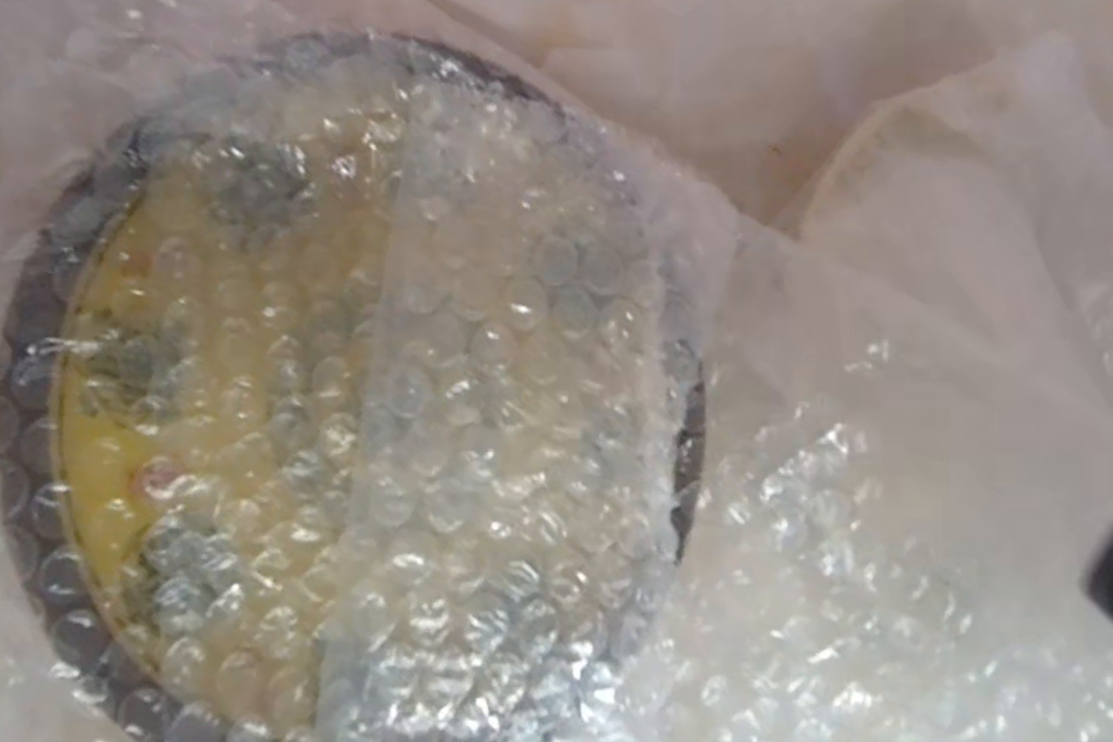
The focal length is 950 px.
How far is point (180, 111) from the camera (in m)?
0.203
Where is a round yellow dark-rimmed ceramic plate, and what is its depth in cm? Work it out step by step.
Location: (200, 382)
Opposite edges: (2, 398), (698, 435)
Apparent span = sqrt((698 - 2)**2 + (435 - 398)**2) = 697 px
Real span ~ 16.1 cm
Distance from the camera = focal length * real span / apparent span = 950 * 16.1 / 697 = 21.9 cm
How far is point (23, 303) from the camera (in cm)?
18.8
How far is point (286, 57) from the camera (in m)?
0.212
